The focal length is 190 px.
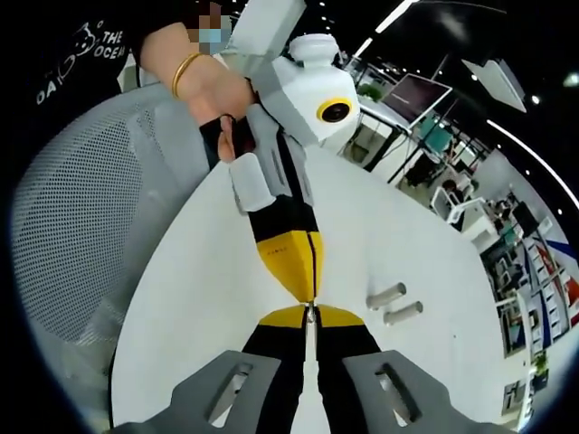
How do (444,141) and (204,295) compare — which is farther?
(444,141)

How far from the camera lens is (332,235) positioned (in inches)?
12.76

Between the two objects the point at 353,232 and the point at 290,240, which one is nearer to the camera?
the point at 290,240

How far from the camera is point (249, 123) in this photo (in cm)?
10.4

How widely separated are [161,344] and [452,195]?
2.689 meters

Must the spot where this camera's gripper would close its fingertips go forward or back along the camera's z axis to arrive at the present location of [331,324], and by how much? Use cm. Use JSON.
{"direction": "back", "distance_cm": 4.1}

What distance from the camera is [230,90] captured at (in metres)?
0.113

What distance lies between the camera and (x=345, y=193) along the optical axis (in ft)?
1.390

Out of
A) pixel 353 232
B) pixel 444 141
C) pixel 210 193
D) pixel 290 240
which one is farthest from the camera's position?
pixel 444 141

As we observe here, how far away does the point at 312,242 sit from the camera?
0.130 metres

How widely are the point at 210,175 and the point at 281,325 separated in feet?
0.940

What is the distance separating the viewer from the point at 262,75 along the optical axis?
104 millimetres

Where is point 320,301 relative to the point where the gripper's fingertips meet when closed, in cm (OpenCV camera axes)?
(2.1, 4.5, 11.2)

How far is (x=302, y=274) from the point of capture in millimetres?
107

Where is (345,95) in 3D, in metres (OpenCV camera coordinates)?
(0.031, -0.089, 0.113)

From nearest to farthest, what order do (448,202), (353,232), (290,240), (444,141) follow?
(290,240) < (353,232) < (444,141) < (448,202)

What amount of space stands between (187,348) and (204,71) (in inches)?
10.39

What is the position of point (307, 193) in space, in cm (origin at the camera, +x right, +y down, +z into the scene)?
(0.5, -2.1, 15.3)

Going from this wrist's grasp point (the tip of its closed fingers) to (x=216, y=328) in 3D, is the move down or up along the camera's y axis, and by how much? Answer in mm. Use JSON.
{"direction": "down", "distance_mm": 53}

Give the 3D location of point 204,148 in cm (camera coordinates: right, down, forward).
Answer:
(-17.5, -12.9, 29.6)

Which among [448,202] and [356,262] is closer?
[356,262]

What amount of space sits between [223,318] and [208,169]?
0.250 meters

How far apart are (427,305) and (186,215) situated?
18.38 inches

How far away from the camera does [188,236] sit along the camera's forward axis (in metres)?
0.217

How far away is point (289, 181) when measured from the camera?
14.3 cm

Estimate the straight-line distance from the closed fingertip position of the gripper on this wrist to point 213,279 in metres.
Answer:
0.130

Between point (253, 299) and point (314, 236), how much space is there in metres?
0.125
